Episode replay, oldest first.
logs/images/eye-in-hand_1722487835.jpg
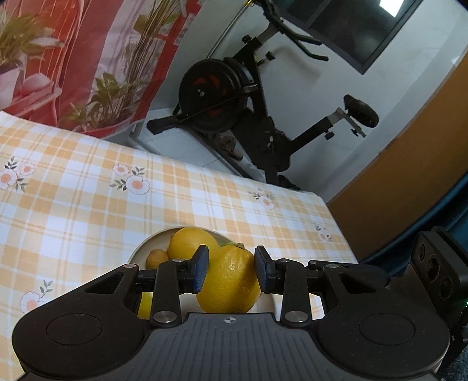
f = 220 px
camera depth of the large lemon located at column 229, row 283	14.4 centimeters.
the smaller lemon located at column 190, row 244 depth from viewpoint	23.6 centimeters.
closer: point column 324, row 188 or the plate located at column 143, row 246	The plate located at column 143, row 246.
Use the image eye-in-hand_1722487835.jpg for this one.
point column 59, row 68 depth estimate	35.2 centimeters.
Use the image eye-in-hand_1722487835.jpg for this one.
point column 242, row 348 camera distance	4.6 centimeters.
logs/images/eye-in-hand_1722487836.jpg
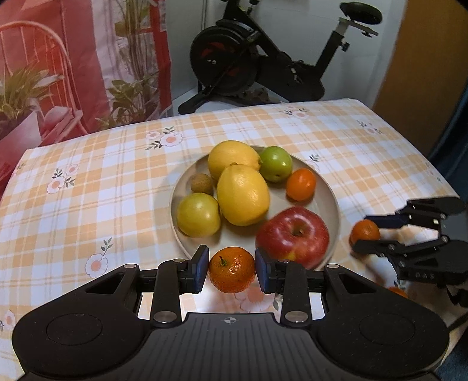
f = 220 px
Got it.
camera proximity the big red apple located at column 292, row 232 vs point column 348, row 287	Point column 348, row 287.
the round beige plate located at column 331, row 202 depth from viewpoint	25.6 centimeters.
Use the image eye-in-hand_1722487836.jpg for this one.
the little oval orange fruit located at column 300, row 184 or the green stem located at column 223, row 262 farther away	The little oval orange fruit.
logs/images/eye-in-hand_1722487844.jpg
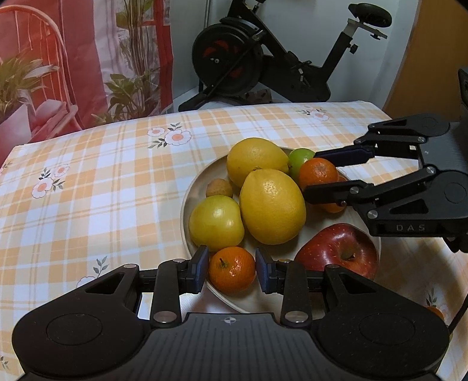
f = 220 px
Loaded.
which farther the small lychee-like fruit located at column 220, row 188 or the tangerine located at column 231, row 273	The small lychee-like fruit.
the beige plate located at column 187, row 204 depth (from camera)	19.7 centimeters.
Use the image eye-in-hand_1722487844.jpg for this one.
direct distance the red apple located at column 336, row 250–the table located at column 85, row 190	27.0 centimeters.
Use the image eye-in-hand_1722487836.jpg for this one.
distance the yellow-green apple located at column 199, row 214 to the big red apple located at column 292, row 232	8.9 centimeters.
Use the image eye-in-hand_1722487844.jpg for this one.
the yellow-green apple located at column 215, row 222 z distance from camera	16.5 centimeters.
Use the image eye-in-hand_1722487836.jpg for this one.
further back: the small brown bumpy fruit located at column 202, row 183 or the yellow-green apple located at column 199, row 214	The small brown bumpy fruit.
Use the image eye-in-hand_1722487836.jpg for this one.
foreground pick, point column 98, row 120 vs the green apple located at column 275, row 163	The green apple located at column 275, row 163.
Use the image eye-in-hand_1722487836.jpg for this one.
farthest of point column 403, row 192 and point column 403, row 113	Point column 403, row 113.
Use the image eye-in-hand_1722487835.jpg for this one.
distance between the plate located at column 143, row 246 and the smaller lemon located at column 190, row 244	5.5 centimeters.
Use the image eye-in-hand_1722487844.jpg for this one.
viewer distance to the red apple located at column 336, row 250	13.9 centimeters.
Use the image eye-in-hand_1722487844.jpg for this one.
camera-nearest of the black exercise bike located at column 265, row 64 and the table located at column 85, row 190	The table.
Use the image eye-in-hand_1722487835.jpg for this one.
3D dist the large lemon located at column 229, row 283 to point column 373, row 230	88.5 centimeters.
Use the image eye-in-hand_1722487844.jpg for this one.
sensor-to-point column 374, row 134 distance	17.2 centimeters.
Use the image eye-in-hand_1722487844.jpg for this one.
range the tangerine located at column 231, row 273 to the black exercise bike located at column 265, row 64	121.6 centimeters.
